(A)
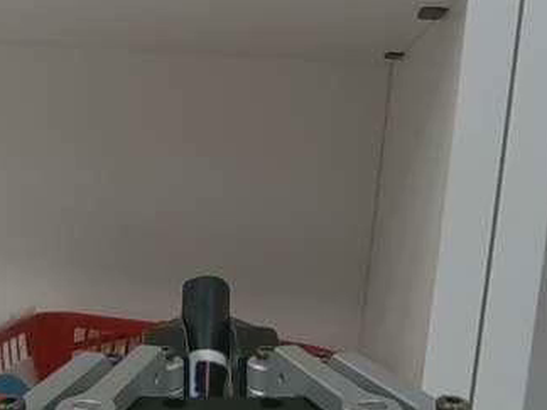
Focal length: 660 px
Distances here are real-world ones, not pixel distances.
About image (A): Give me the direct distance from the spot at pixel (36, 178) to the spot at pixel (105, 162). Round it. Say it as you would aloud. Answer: Six centimetres.
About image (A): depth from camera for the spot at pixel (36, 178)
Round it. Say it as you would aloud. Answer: Fifty-one centimetres.
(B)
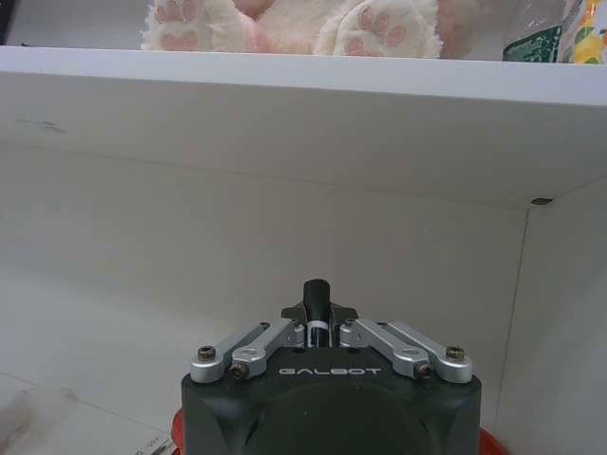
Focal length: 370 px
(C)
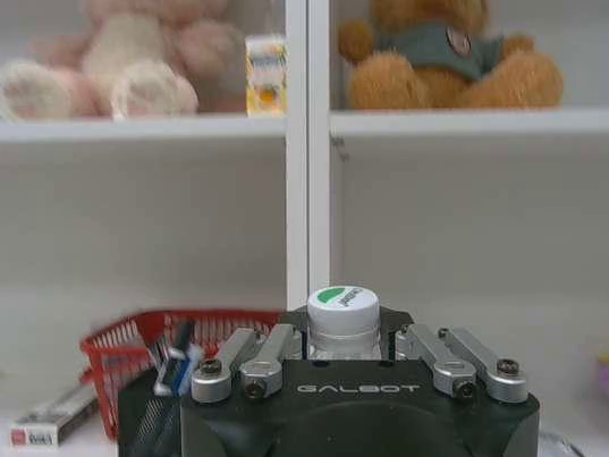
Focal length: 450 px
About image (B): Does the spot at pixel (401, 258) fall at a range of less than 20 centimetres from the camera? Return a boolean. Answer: False
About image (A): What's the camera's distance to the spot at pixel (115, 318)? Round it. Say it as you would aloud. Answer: Fifty-one centimetres.
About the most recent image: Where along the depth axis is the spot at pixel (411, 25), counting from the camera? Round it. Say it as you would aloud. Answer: Fifty centimetres.
